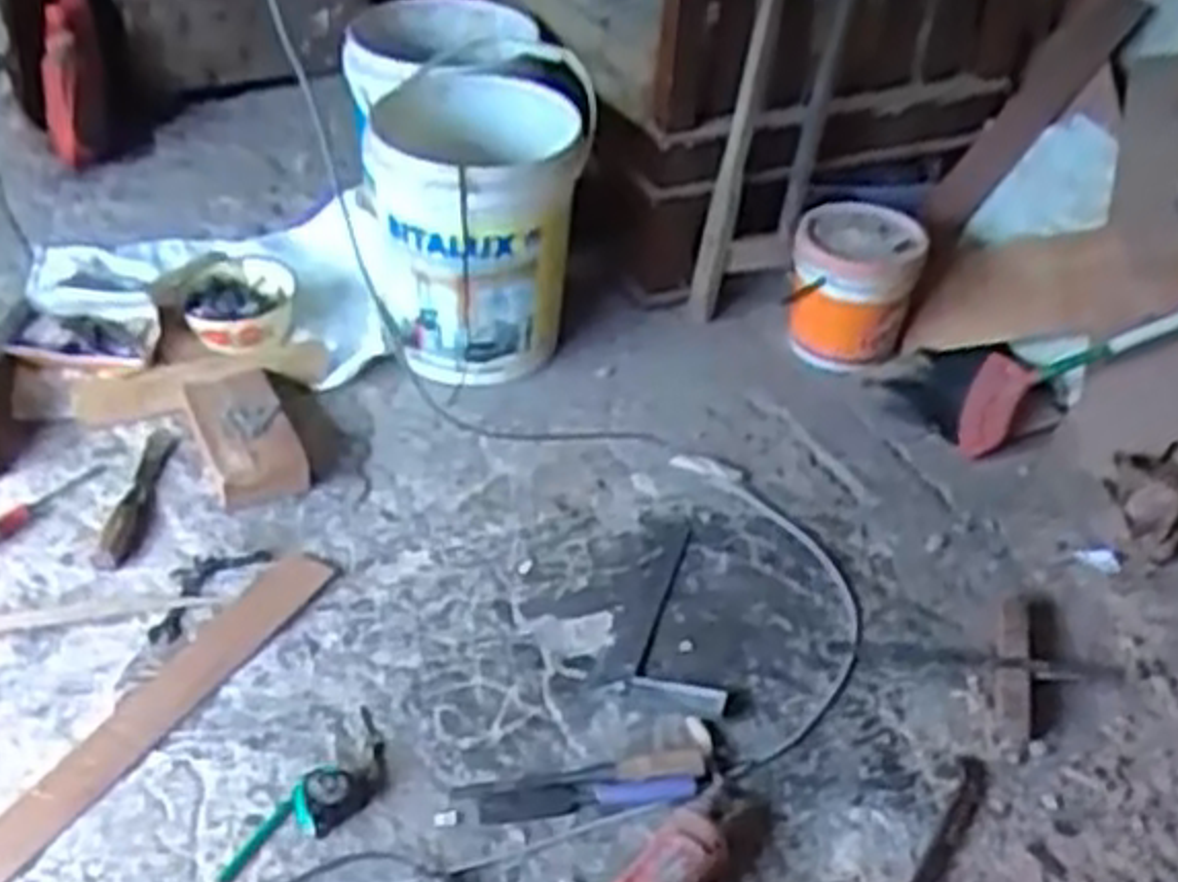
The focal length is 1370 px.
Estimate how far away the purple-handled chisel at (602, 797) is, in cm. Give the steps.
Opposite edges: (476, 810), (703, 781)
True size ~ 25.4 cm
Size in the image = sqrt((703 - 476)**2 + (810 - 781)**2) = 229 px
Distance = focal length * true size / size in the image = 1370 * 25.4 / 229 = 152.0 cm
